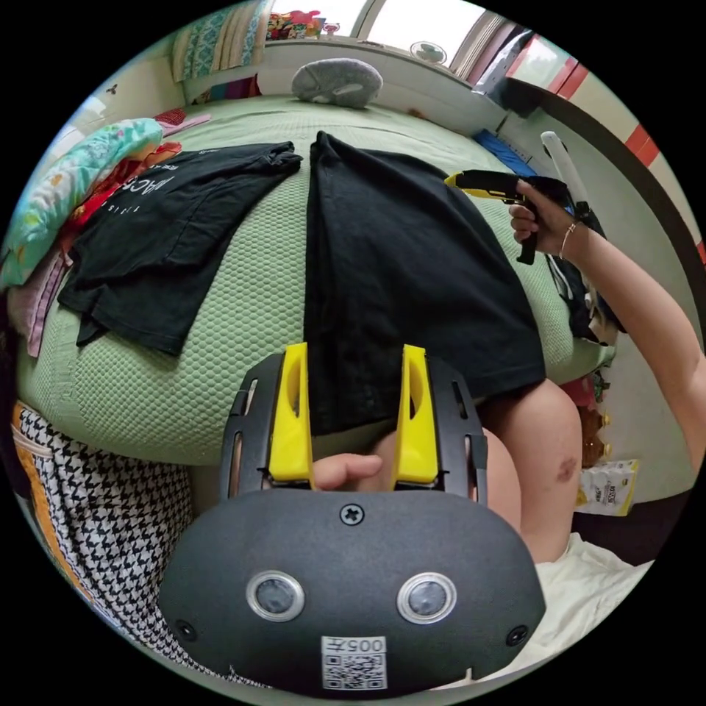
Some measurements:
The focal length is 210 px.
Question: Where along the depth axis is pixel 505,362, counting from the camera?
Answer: 19.8 cm.

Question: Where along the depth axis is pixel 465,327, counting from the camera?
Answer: 19.7 cm.

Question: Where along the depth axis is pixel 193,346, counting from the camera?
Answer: 14.6 cm.

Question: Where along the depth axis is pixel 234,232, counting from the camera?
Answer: 17.5 cm.

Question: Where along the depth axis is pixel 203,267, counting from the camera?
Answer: 15.7 cm.

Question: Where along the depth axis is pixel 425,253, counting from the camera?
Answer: 20.6 cm.

